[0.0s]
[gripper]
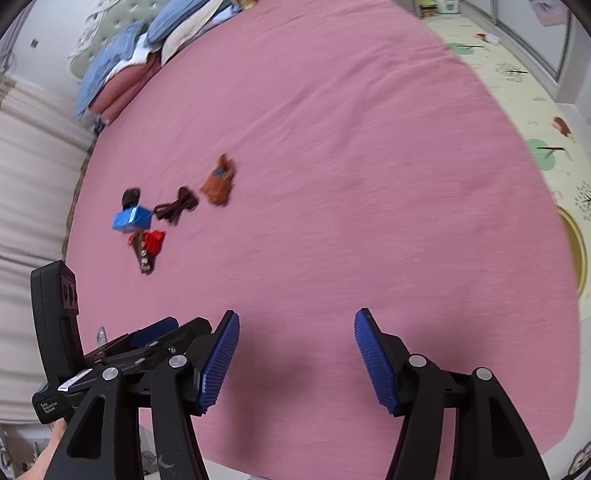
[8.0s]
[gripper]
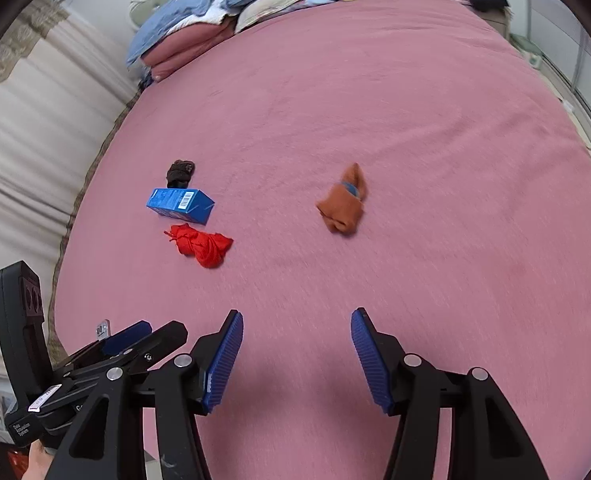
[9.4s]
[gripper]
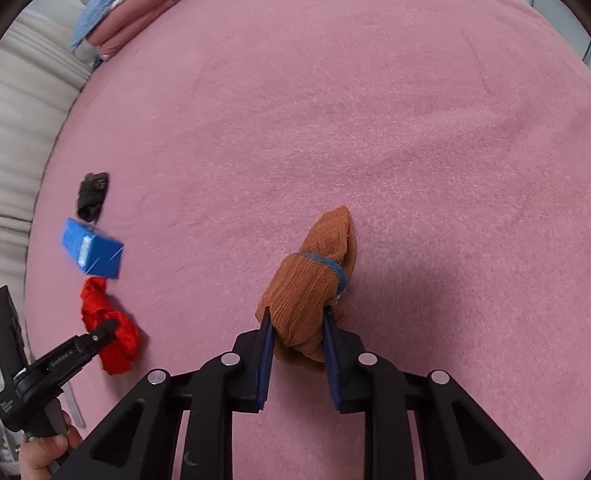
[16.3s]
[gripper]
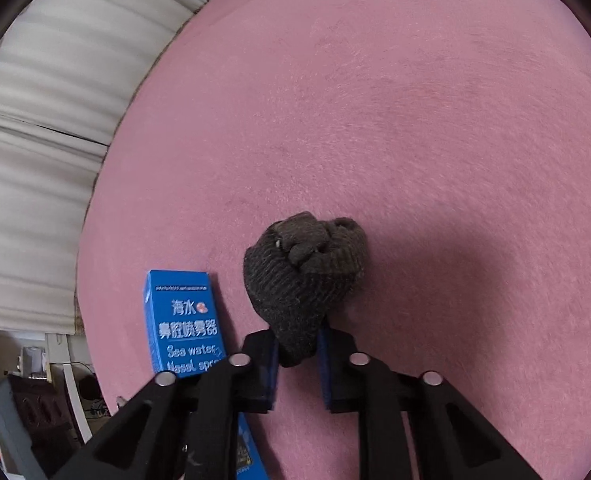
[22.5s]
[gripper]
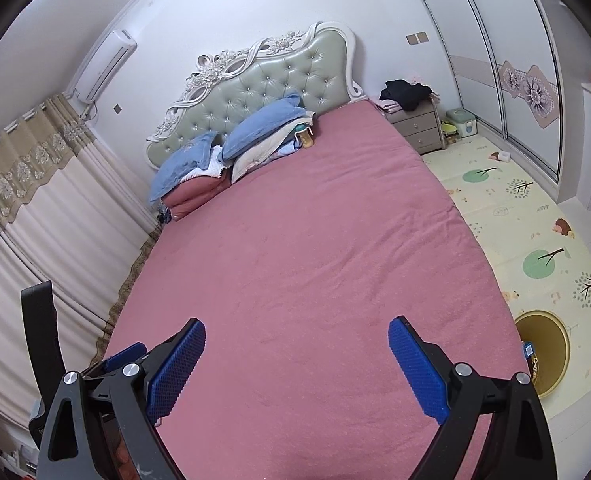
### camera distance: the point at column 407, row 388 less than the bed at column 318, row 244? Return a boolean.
True

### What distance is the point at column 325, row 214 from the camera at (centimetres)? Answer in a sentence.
In camera coordinates, the point at column 325, row 214 has a depth of 86.0 cm.

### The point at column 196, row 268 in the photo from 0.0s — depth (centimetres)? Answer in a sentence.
The point at column 196, row 268 in the photo from 0.0s appears at a camera distance of 40.0 cm.

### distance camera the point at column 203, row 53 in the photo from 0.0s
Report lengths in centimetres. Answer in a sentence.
Along the camera's viewing axis, the point at column 203, row 53 in the photo from 0.0s is 73.3 cm out.

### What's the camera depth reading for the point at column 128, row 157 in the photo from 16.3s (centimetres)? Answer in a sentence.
The depth at the point at column 128, row 157 in the photo from 16.3s is 49.8 cm.

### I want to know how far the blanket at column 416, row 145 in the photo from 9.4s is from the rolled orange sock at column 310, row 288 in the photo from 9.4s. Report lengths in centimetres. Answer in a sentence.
Going straight from the blanket at column 416, row 145 in the photo from 9.4s to the rolled orange sock at column 310, row 288 in the photo from 9.4s covers 12.5 cm.

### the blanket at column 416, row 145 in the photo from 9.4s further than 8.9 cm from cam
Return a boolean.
True

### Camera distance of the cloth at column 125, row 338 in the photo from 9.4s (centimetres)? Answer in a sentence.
The cloth at column 125, row 338 in the photo from 9.4s sits 18.3 cm from the camera.

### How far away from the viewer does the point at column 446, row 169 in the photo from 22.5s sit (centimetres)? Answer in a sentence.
In camera coordinates, the point at column 446, row 169 in the photo from 22.5s has a depth of 140.9 cm.

